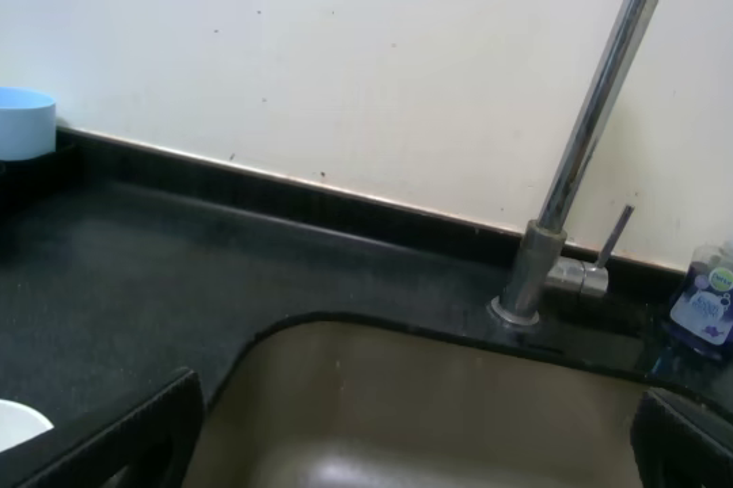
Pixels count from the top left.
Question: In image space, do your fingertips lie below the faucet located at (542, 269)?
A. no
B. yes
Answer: B

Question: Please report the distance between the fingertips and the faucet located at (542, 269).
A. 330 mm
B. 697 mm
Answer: A

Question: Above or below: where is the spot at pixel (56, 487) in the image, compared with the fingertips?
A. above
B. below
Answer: B

